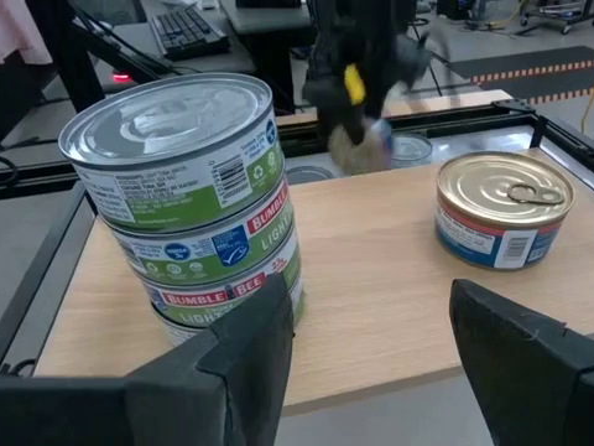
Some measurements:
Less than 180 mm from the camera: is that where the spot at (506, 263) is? no
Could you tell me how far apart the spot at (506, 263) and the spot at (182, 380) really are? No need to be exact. 235 mm
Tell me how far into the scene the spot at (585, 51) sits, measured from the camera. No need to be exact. 3492 mm
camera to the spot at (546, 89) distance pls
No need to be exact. 2895 mm
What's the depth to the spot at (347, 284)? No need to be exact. 254 mm
